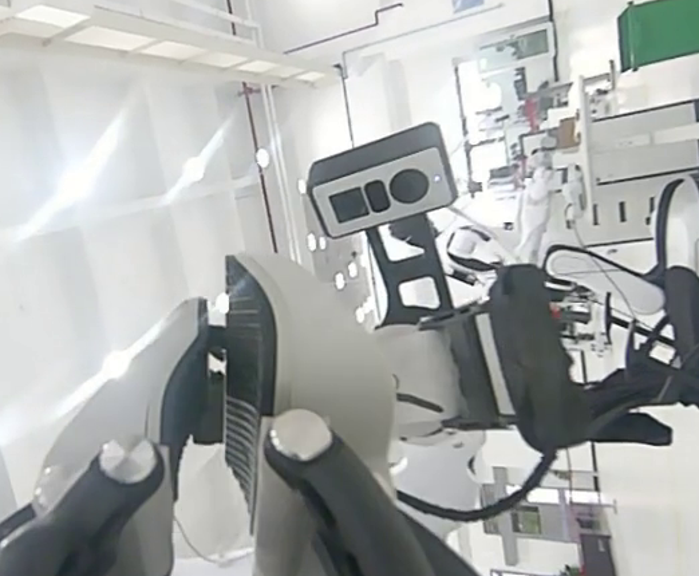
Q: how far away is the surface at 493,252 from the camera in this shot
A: 116.3 inches
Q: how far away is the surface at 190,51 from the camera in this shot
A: 252.8 inches
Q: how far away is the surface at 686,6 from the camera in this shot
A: 96.7 inches
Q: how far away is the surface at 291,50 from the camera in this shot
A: 291.2 inches
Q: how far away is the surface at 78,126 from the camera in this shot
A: 238.3 inches
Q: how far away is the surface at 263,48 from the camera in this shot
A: 292.5 inches
